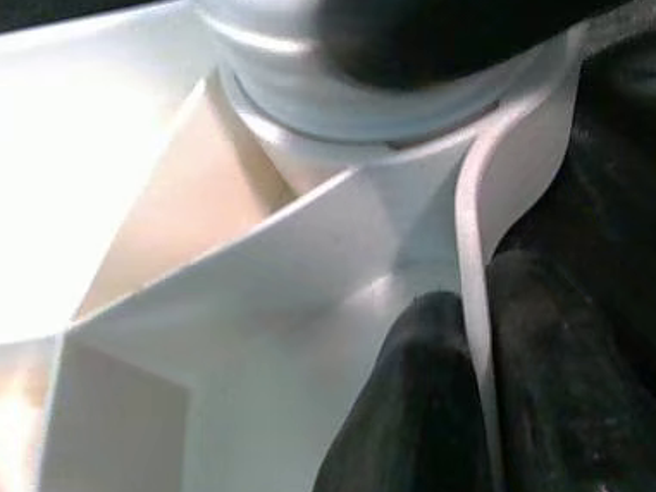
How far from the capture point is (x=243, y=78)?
9.3 centimetres

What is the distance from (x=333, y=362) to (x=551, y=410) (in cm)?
6.2

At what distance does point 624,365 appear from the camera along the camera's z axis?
67 mm

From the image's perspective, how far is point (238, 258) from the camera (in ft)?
0.355

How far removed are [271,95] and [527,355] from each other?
46 mm

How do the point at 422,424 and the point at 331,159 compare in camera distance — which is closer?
the point at 422,424

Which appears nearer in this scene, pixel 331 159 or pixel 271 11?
pixel 271 11

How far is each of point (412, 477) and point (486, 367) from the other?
18 millimetres

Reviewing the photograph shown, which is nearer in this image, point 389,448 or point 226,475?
point 389,448

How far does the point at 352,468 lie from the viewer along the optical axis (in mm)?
65

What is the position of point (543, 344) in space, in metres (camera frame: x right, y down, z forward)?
(0.022, 0.010, 0.070)

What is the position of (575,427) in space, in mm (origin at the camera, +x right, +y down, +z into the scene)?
(22, 16, 61)

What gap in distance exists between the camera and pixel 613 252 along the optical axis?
4.02 inches

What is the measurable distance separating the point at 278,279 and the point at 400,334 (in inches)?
1.65

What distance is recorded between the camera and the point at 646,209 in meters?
0.103

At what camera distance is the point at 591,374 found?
0.213ft

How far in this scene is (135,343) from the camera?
0.394 ft

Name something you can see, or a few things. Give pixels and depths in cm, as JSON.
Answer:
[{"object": "socket", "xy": [365, 138], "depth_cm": 9.2}]
